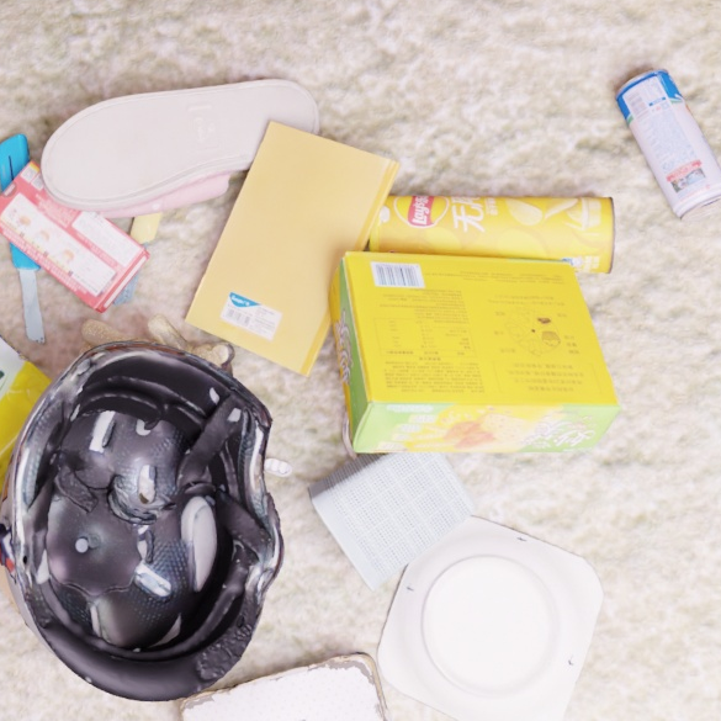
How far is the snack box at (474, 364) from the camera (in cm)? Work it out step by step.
Edges: (336, 351), (602, 351)
Real size across the line of sight ≈ 21.8 cm
Apparent size = 602 - 336 = 266 px
Focal length ≈ 1130 px
Depth = focal length × real size / apparent size = 1130 × 21.8 / 266 = 92.6 cm
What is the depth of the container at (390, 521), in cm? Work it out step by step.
Edges: (335, 541), (451, 464)
Real size across the line of sight ≈ 11.6 cm
Apparent size = √((451 - 335)² + (541 - 464)²) = 139 px
Depth = focal length × real size / apparent size = 1130 × 11.6 / 139 = 94.3 cm
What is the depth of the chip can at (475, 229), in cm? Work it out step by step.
Edges: (369, 233), (614, 236)
Real size across the line of sight ≈ 22.0 cm
Apparent size = √((614 - 369)² + (236 - 233)²) = 245 px
Depth = focal length × real size / apparent size = 1130 × 22.0 / 245 = 101.5 cm
